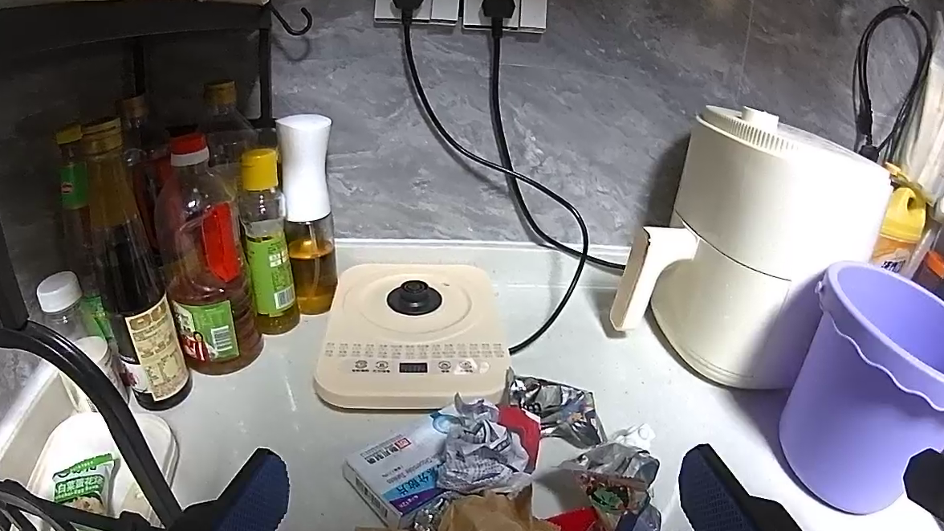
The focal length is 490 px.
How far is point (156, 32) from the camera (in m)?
0.205
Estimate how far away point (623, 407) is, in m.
0.440
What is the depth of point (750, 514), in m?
0.077
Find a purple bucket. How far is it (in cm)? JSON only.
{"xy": [893, 373], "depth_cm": 24.7}
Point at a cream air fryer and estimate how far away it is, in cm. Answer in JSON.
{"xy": [773, 203], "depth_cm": 36.4}
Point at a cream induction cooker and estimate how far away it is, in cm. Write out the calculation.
Pixel: (412, 333)
Endpoints: (325, 337), (504, 337)
Size in the image = 504 - 325 = 179 px
True size ≈ 17.0 cm
Depth = focal length * true size / size in the image = 490 * 17.0 / 179 = 46.5 cm
